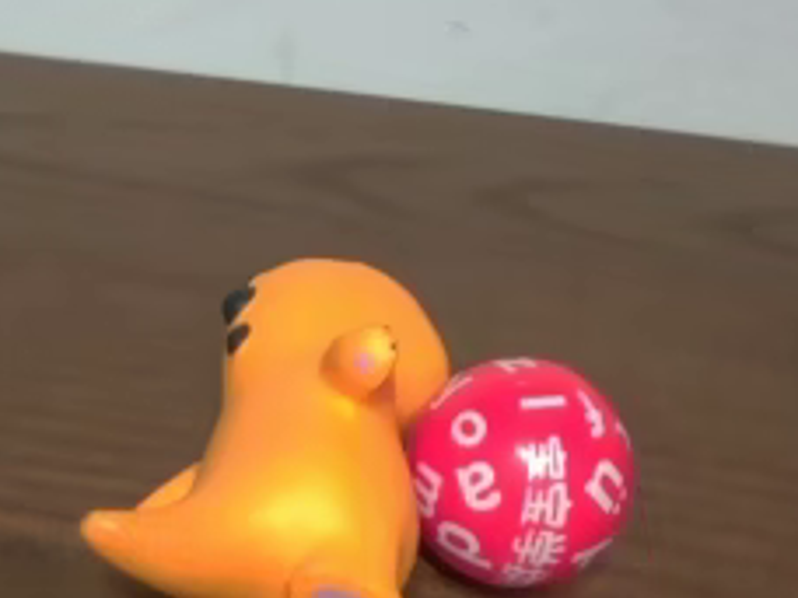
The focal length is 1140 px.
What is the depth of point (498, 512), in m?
0.292
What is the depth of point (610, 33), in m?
0.590
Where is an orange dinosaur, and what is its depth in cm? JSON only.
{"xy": [285, 477], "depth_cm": 26.1}
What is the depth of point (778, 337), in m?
0.459
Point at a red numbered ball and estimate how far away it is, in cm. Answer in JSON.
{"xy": [516, 473], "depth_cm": 29.1}
